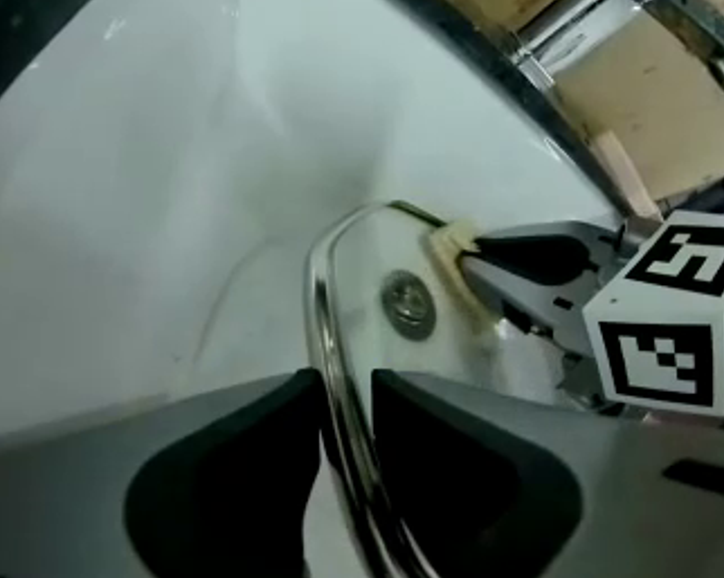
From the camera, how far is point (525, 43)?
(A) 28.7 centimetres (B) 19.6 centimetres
B
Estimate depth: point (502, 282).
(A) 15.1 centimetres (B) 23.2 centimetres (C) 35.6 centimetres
B
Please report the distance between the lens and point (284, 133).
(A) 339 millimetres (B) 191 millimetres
B
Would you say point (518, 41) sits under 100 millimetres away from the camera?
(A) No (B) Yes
A
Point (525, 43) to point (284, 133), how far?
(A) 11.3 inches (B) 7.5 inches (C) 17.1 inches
B
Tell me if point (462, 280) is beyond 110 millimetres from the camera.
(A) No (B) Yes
B
